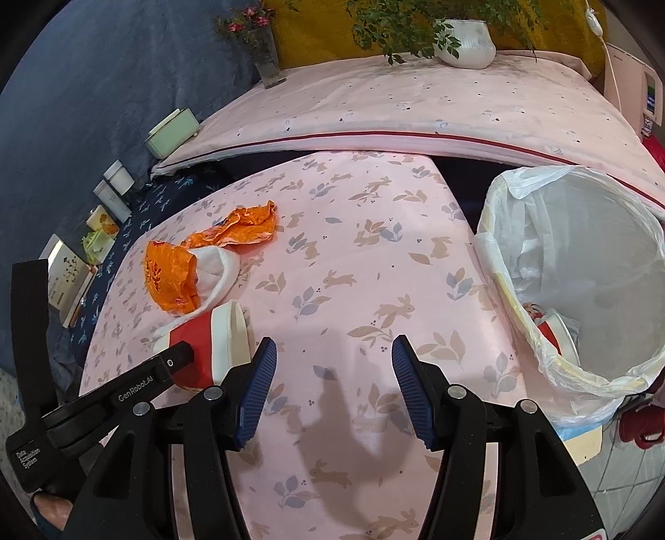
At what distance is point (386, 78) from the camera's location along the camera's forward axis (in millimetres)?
430

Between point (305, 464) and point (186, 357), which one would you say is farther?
point (186, 357)

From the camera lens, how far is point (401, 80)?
1.300ft

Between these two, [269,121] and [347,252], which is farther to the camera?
[269,121]

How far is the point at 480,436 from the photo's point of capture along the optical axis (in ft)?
0.17

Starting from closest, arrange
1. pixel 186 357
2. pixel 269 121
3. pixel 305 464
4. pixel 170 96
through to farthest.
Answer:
pixel 305 464
pixel 186 357
pixel 269 121
pixel 170 96

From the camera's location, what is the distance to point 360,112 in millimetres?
309

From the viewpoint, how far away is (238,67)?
0.79m

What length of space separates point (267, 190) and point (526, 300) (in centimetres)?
44.2

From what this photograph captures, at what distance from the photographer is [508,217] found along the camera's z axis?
0.722 ft

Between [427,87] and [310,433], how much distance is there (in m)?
0.52

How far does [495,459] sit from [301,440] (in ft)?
0.43

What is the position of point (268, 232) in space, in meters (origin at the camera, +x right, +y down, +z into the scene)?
(-0.072, -0.051, 0.272)

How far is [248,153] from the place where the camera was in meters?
0.44

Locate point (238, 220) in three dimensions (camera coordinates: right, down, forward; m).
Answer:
(-0.102, -0.063, 0.258)

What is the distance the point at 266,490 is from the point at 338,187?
0.31m

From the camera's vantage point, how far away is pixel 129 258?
452 millimetres

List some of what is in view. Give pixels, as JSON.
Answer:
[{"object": "trash bin", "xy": [515, 290]}]
